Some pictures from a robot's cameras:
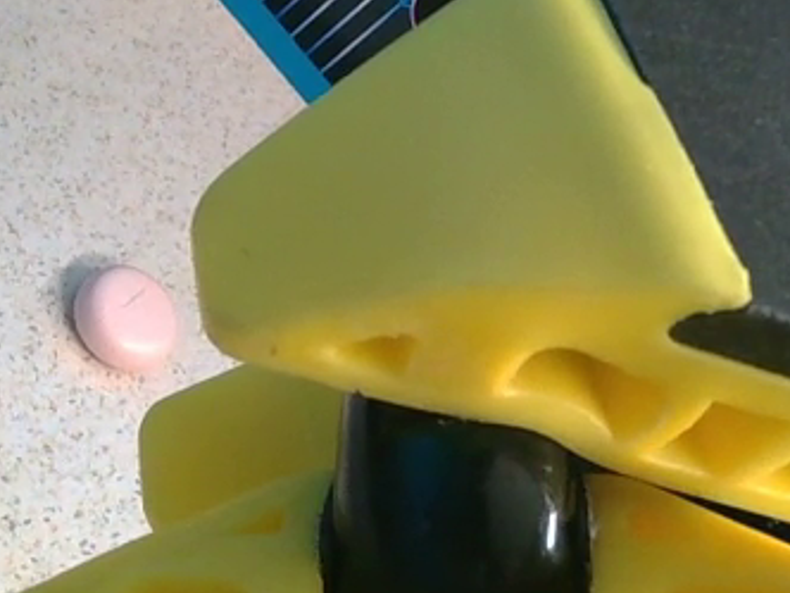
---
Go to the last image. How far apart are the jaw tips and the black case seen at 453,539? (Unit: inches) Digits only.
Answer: 1.0
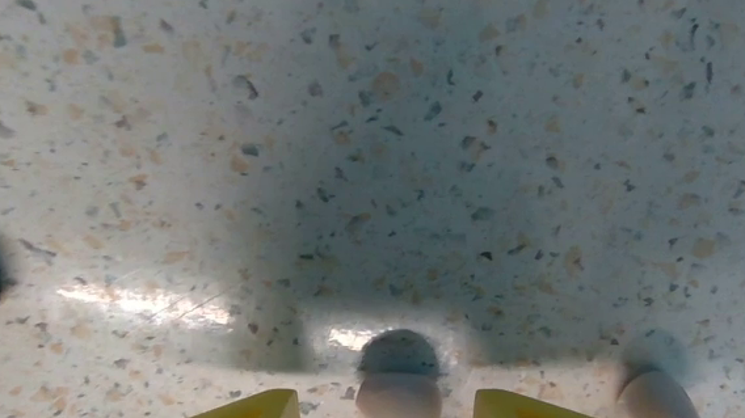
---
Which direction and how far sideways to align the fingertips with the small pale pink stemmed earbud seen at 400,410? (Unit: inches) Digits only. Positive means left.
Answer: -0.1
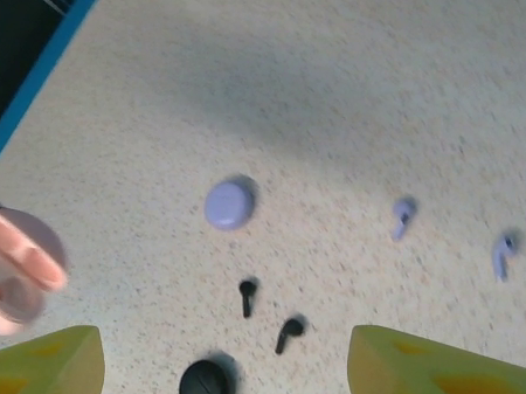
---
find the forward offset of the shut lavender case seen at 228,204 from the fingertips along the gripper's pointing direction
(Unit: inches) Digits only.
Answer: 12.4
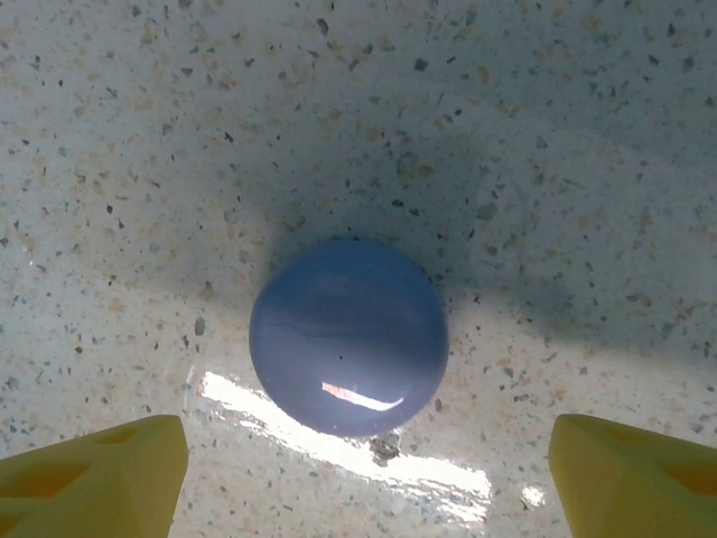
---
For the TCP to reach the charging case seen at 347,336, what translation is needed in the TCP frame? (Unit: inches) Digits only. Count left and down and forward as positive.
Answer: 0.2, -0.6, 0.6
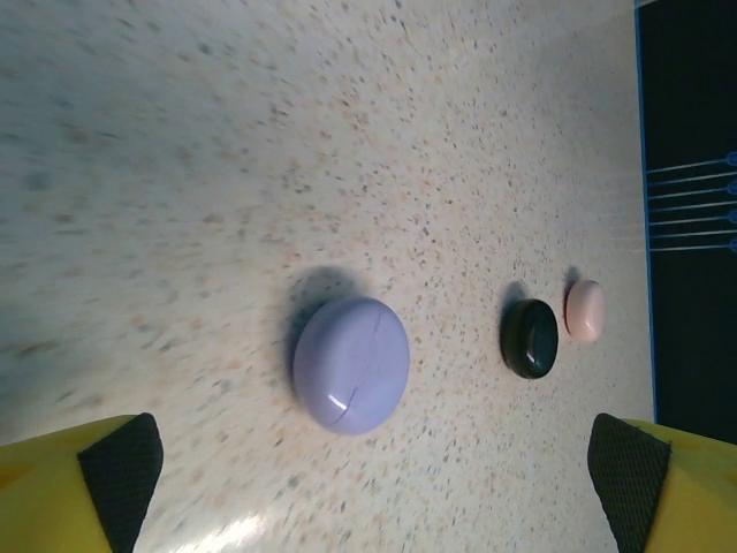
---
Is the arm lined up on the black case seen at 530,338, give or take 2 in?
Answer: No
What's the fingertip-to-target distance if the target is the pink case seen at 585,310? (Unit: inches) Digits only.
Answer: 11.6
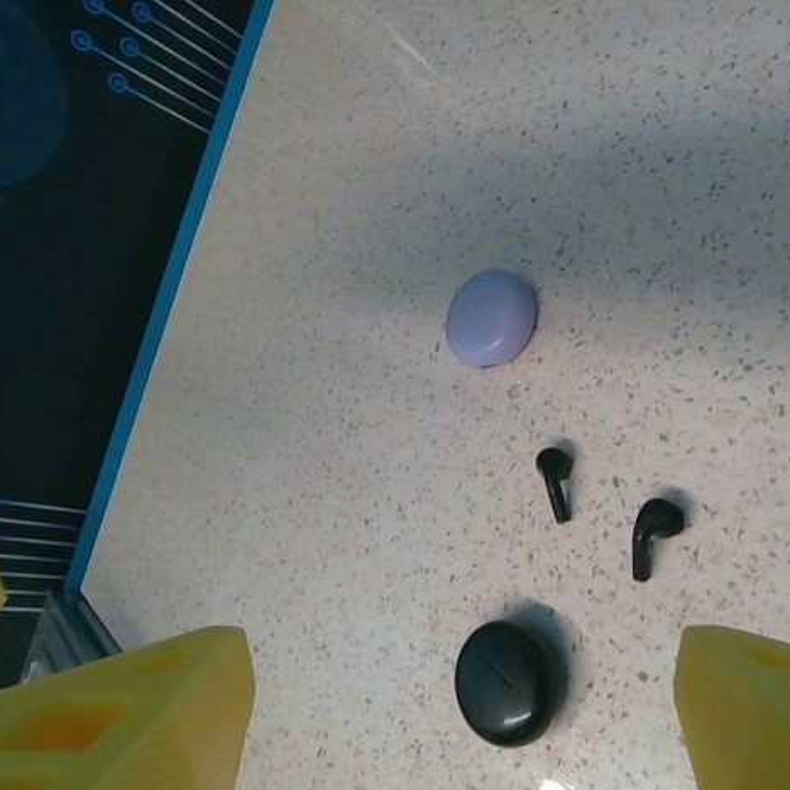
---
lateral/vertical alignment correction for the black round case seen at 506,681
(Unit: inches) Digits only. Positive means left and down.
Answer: -0.8, 5.4
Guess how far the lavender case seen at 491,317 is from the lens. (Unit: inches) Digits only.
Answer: 12.4
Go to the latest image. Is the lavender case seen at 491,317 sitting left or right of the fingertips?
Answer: right
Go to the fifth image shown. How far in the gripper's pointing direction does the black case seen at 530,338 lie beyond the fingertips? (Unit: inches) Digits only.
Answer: 5.9
